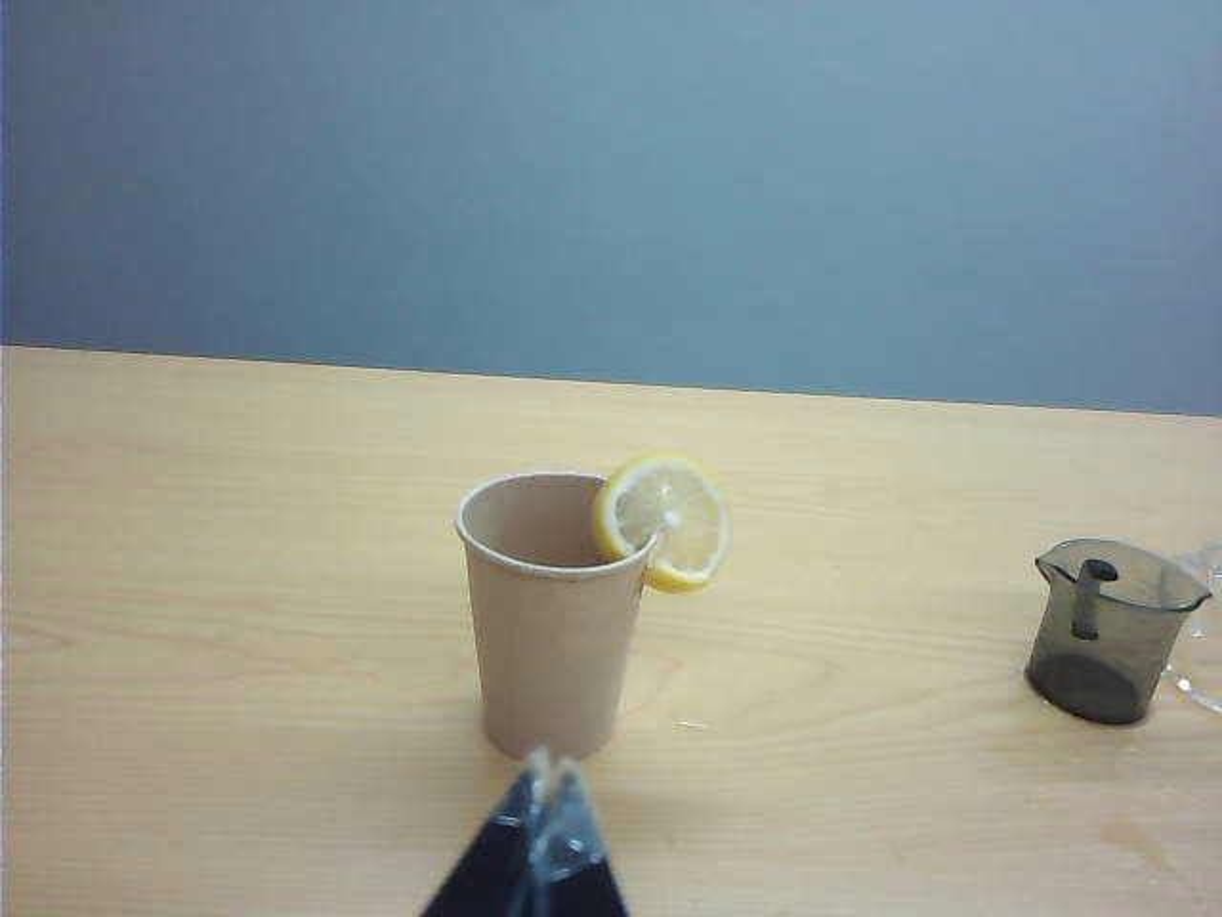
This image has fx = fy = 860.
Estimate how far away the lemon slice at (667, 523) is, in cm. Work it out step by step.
Real span: about 5.2 cm
Opposite edges: (607, 481), (722, 561)
Apparent span = sqrt((722 - 607)^2 + (561 - 481)^2) = 140 px
Distance = focal length * real span / apparent span = 860 * 5.2 / 140 = 31.9 cm
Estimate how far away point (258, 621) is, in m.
0.403
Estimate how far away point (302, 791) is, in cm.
31.4
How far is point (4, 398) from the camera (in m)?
0.620
